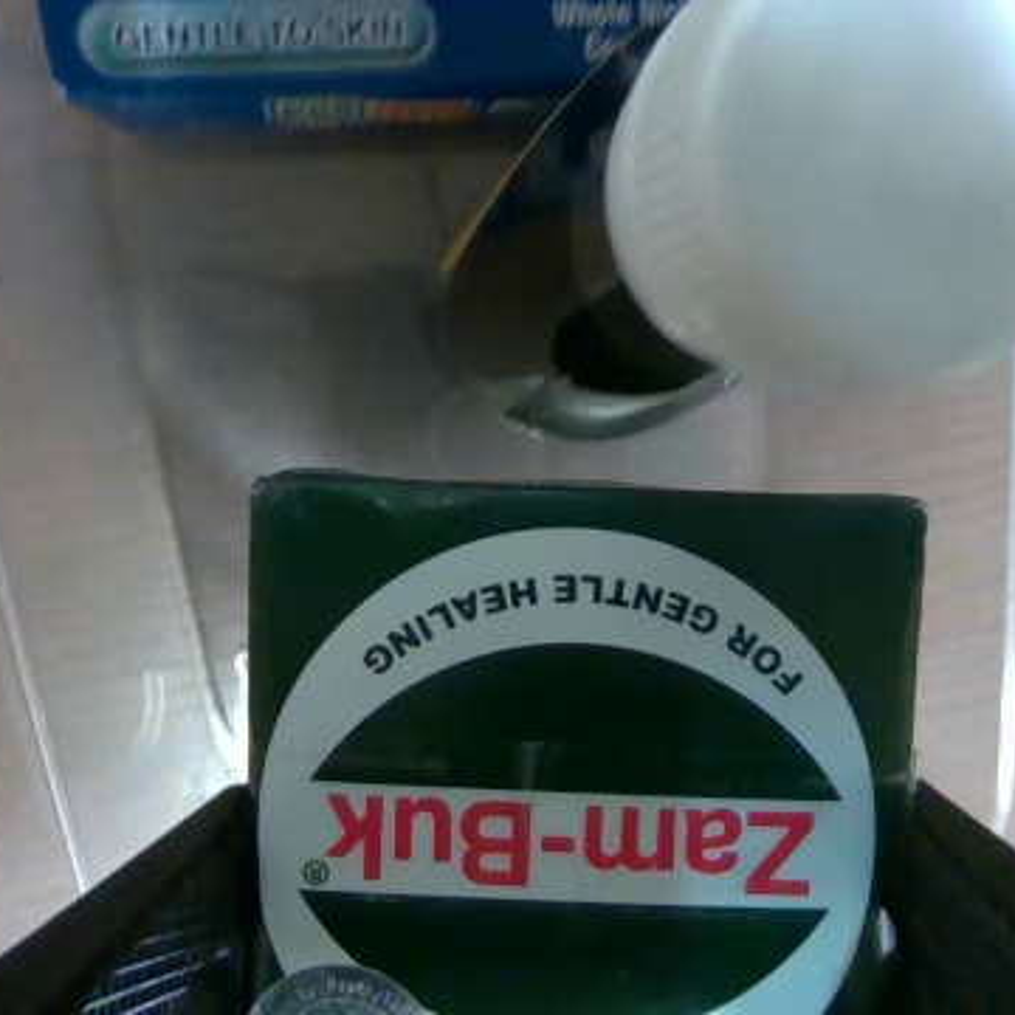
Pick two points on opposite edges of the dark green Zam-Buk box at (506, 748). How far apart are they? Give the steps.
True size: about 5.8 cm
Edges: (252, 738), (909, 765)
Size in pixels = sqrt((909 - 252)^2 + (765 - 738)^2) = 658 px
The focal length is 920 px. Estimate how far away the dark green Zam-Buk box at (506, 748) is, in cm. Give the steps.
Distance = focal length * true size / size in pixels = 920 * 5.8 / 658 = 8.1 cm
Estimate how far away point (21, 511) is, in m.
0.15
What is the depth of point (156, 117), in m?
0.12
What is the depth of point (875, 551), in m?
0.08
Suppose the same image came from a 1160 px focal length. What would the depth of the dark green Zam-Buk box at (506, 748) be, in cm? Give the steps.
Distance = focal length * true size / size in pixels = 1160 * 5.8 / 658 = 10.2 cm
